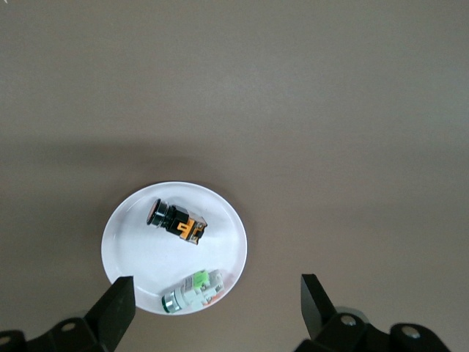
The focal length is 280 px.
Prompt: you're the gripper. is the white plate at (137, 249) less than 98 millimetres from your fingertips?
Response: No.

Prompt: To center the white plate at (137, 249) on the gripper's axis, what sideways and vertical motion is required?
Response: Left: 117 millimetres, down: 60 millimetres.

